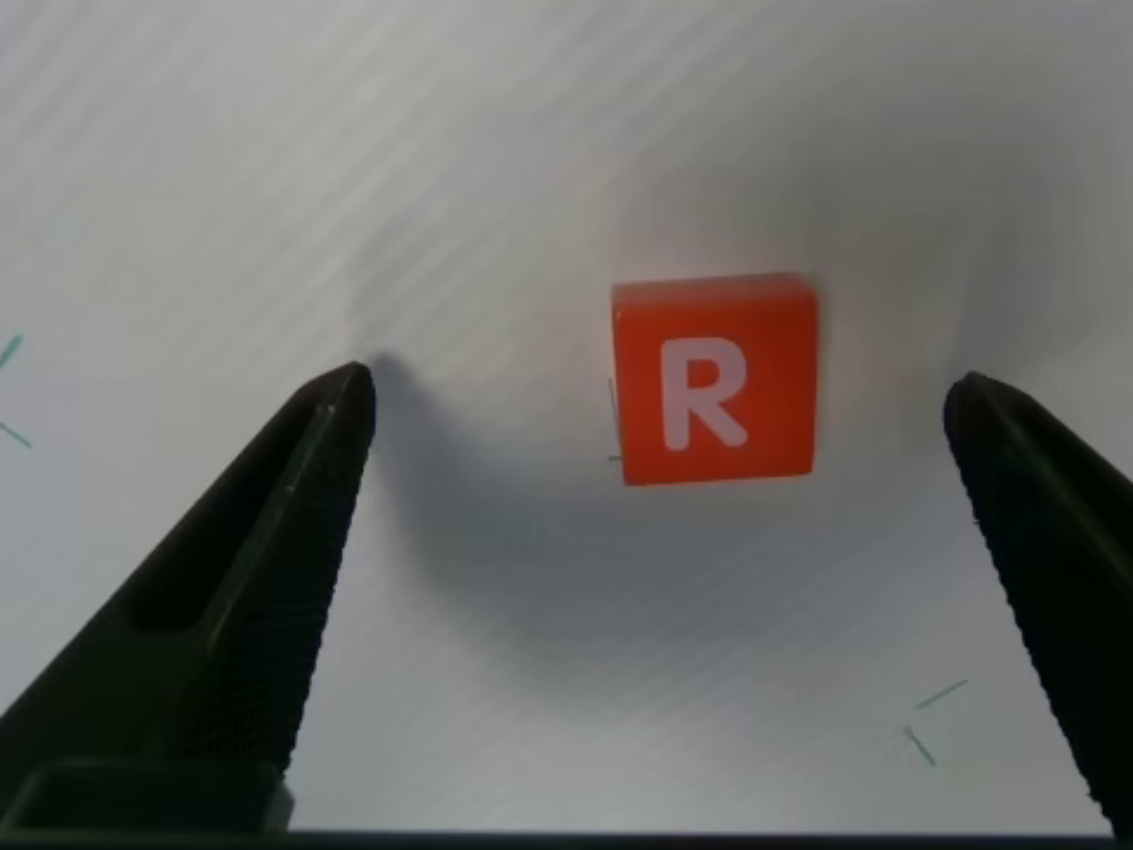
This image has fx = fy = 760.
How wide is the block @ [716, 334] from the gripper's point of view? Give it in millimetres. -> 29mm
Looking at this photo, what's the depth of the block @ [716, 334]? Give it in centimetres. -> 10.9cm
